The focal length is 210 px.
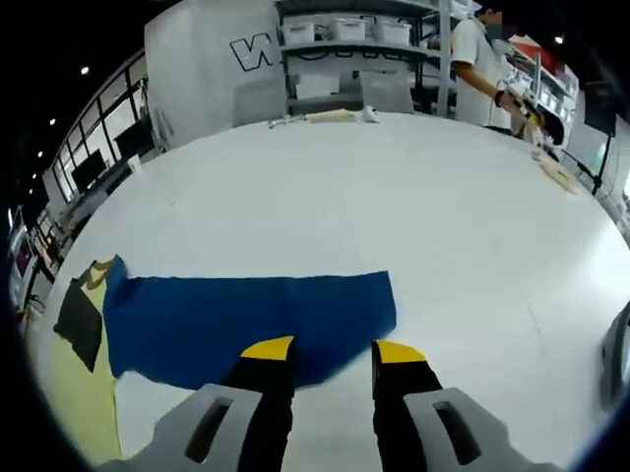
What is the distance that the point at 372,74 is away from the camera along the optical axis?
1224 mm

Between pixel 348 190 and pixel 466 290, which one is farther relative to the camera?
pixel 348 190

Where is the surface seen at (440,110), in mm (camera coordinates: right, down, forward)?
(1092, -1283, 1450)

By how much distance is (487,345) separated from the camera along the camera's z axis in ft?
0.402

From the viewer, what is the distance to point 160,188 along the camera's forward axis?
403 millimetres

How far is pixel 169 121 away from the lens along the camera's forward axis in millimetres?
1582

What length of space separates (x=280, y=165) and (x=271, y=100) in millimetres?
1317

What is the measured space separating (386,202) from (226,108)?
255.7 cm

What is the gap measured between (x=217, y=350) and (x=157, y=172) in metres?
0.703

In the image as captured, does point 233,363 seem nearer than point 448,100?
Yes

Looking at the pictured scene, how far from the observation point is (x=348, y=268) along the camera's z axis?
19.5 centimetres

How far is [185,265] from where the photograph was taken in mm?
214

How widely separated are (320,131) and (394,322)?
525 mm

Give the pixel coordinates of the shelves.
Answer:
[354, 30]

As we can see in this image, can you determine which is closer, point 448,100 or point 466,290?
point 466,290

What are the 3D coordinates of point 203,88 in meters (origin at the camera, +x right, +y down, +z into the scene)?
(-1.391, -1.783, 1.551)

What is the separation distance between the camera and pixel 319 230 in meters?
0.234

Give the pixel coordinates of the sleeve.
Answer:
(251, 324)

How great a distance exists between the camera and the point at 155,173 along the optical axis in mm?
519
